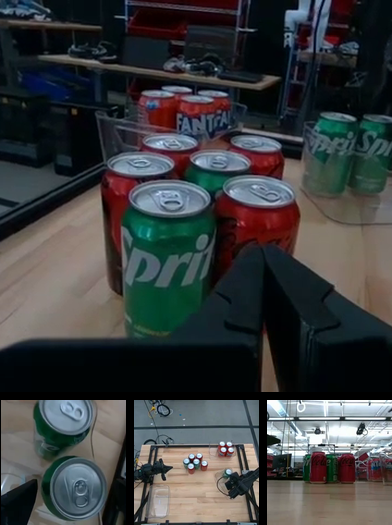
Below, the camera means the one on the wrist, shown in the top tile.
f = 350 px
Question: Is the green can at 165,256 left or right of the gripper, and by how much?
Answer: Roughly 1.9 in left for the green can at 165,256.

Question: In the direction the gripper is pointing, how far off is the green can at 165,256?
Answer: Still 4.0 in.

